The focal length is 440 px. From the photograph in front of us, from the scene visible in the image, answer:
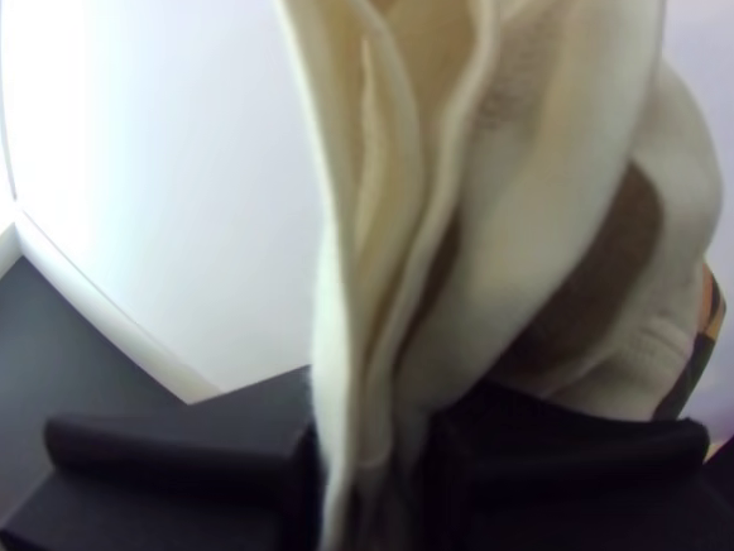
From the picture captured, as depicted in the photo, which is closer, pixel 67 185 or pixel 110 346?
pixel 67 185

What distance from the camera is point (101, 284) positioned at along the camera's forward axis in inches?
45.29

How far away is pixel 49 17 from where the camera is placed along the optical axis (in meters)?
0.550

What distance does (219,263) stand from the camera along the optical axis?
74.2 cm

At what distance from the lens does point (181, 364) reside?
128.3 centimetres

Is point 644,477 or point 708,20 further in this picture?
point 708,20

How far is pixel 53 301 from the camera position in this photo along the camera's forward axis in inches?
58.56

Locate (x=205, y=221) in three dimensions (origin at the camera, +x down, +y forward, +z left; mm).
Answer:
(-86, 681, 268)

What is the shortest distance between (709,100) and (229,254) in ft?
2.277

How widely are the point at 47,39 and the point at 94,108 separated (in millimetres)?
218

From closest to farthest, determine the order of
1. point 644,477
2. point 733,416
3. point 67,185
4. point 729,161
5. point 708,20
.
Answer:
point 644,477 < point 708,20 < point 729,161 < point 733,416 < point 67,185

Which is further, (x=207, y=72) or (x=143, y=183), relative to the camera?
(x=143, y=183)

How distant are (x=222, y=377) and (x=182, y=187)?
0.665 m

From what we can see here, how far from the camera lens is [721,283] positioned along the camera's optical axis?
0.355 meters

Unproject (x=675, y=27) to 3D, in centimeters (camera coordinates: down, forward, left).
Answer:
(-18.8, 23.0, -23.7)

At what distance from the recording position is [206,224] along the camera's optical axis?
0.683m

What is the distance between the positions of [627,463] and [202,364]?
1250 millimetres

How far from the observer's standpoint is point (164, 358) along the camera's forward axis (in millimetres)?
1328

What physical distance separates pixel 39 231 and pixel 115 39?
1.030 metres

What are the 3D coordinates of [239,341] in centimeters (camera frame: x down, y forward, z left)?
(14.9, 92.8, 28.2)

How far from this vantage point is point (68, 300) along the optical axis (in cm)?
152.5

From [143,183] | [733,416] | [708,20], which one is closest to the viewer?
[708,20]

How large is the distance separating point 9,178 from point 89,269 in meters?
0.505
